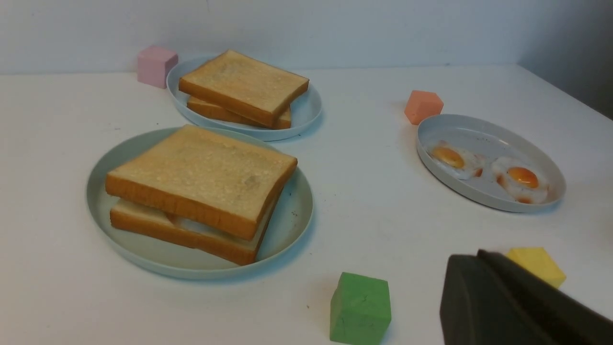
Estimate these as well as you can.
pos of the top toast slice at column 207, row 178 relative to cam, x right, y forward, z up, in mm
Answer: (-80, 340, 0)
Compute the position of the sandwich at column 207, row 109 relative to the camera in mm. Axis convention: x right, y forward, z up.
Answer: (-114, 483, 76)
